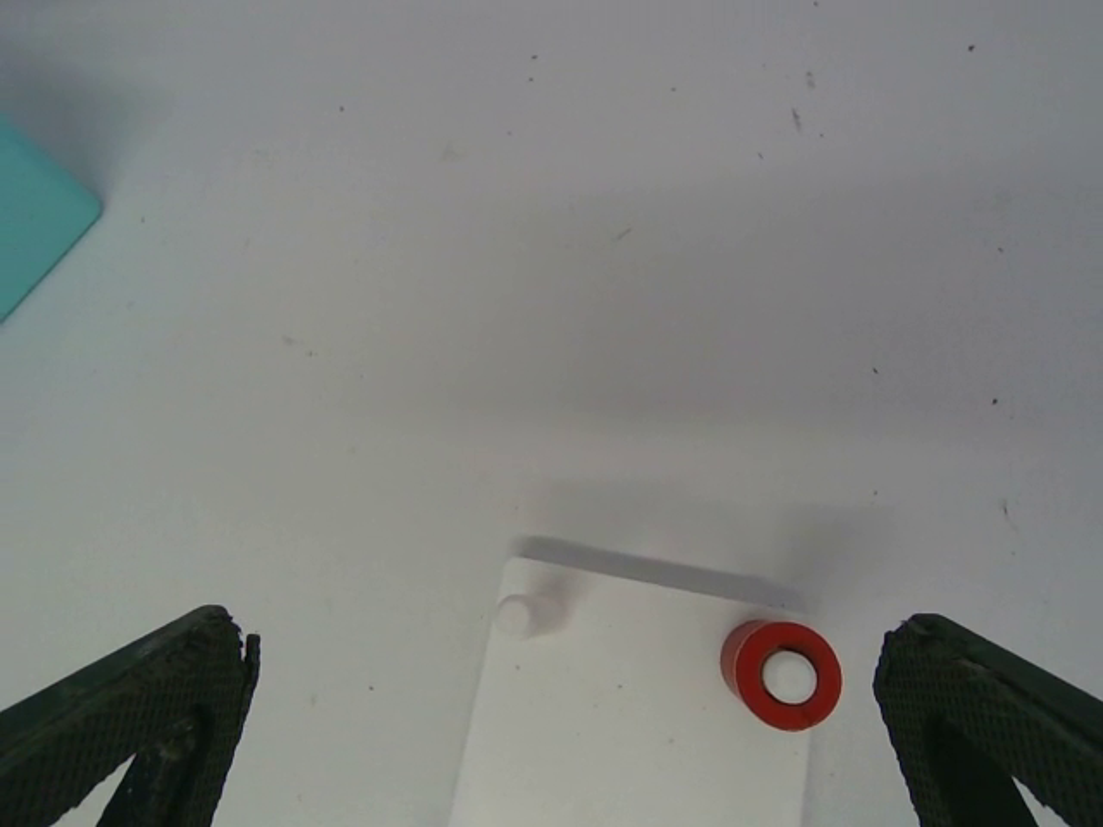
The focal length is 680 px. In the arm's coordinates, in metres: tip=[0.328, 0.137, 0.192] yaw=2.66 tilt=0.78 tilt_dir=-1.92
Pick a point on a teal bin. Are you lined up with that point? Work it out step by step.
Teal bin: at (47, 211)
Going straight down, the gripper lands at: (617, 639)
Offset right in the image ≈ -0.269 m
Offset up in the image ≈ 0.201 m
Image right, in the arm's axes = (cos(yaw), sin(yaw)) = (cos(2.66), sin(2.66)) = (-0.886, 0.463)
Image up, in the arm's axes = (-sin(yaw), cos(yaw)) = (-0.463, -0.886)
Move = offset right * image right + offset up * image up = -0.269 * (-0.886, 0.463) + 0.201 * (-0.463, -0.886) = (0.145, -0.303) m
Goal = tip + move = (0.328, 0.137) + (0.145, -0.303) = (0.473, -0.166) m
Length of the move = sqrt(0.145^2 + (-0.303)^2) = 0.336 m
Lined up (within 0.02 m)? 0.336 >= 0.02, so no
